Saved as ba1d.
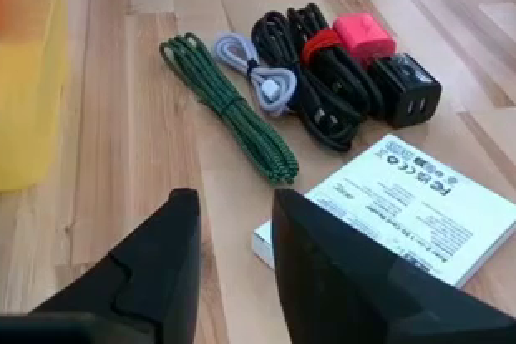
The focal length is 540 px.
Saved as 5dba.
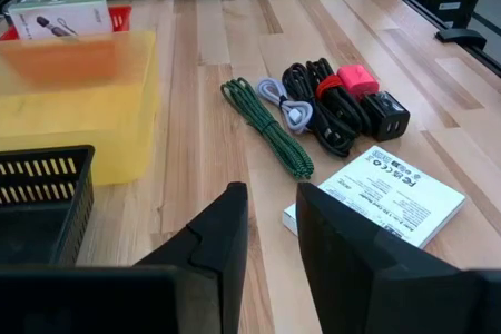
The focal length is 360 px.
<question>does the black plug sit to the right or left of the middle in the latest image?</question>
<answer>right</answer>
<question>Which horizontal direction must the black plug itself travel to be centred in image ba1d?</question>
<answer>left</answer>
